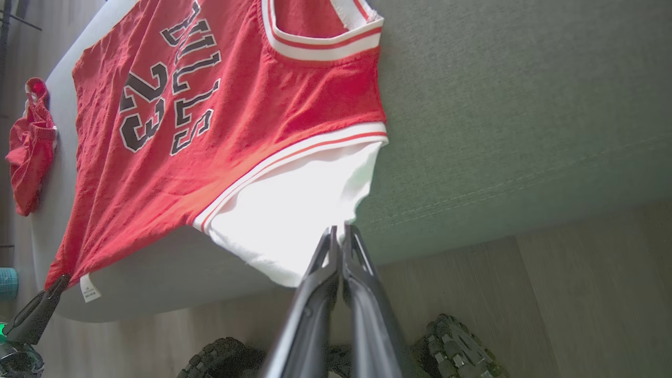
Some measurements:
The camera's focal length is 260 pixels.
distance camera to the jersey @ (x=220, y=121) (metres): 0.233
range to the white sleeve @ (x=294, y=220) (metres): 0.162
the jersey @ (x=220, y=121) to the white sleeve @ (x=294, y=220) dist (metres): 0.132
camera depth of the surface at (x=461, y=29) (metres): 0.178
